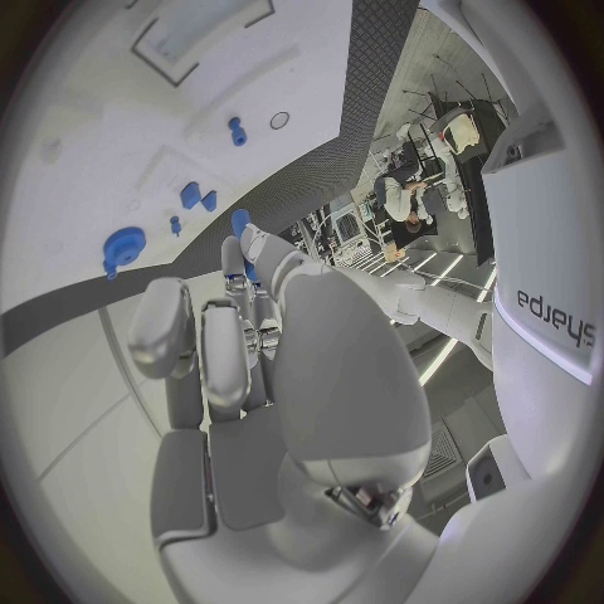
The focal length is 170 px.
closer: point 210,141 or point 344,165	Point 210,141
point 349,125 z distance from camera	19.7 cm
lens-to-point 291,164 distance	24.0 cm
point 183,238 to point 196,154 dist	17.5 cm
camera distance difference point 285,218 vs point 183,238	22.7 cm
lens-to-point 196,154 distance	12.3 cm
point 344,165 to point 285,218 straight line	21.7 cm
